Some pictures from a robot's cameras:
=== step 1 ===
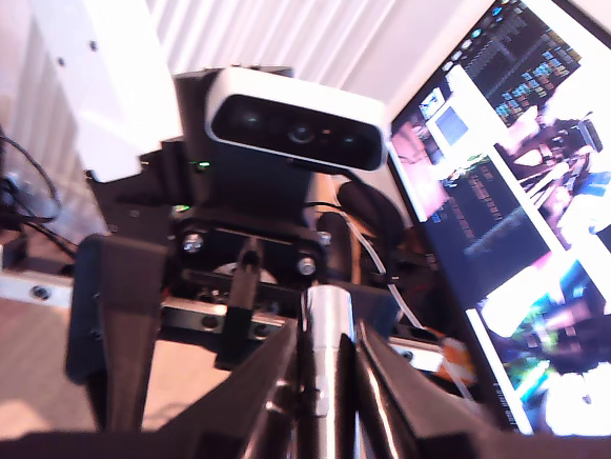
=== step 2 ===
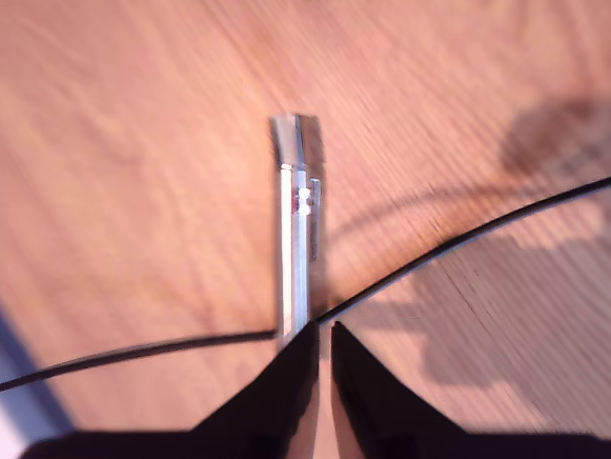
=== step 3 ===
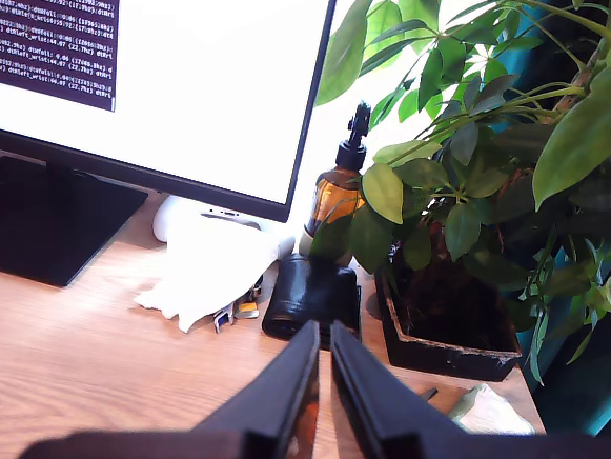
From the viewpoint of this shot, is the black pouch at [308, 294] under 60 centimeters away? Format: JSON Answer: {"value": true}
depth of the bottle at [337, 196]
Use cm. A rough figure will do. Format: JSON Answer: {"value_cm": 51}
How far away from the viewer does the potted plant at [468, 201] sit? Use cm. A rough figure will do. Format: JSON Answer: {"value_cm": 37}
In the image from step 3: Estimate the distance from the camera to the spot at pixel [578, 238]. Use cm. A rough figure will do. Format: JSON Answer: {"value_cm": 39}
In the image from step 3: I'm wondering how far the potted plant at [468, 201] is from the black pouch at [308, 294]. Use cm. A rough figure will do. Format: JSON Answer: {"value_cm": 19}
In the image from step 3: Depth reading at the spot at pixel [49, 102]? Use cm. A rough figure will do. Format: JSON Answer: {"value_cm": 40}
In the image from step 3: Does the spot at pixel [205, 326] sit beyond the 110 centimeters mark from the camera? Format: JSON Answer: {"value": false}
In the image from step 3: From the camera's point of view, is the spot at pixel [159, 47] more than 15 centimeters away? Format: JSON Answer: {"value": true}
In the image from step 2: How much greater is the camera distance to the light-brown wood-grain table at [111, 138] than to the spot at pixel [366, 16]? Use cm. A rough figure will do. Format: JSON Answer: {"value_cm": 3}
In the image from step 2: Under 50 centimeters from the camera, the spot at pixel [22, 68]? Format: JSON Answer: {"value": true}
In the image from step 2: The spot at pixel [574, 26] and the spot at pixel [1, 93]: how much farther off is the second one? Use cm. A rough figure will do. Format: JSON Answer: {"value_cm": 6}
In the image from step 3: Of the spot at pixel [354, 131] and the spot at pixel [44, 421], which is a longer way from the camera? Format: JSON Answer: {"value": "spot at pixel [354, 131]"}
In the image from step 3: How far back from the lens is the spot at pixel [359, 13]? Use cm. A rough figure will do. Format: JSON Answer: {"value_cm": 35}
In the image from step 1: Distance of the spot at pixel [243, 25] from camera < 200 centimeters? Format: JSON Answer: {"value": true}
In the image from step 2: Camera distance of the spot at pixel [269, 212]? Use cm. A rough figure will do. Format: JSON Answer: {"value_cm": 21}
